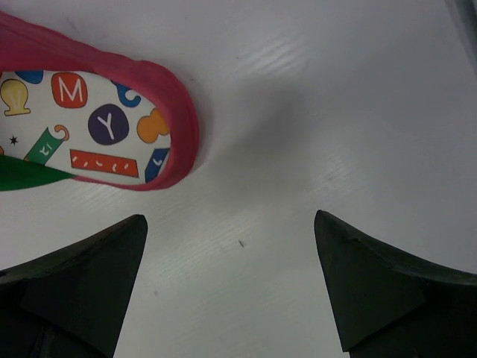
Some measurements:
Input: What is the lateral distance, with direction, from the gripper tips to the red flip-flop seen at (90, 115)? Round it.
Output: Left 8 centimetres.
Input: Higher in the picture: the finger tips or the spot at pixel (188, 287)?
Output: The finger tips.
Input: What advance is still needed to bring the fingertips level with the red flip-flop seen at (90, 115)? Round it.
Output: 6 centimetres.
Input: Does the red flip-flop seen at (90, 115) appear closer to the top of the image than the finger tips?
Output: Yes.
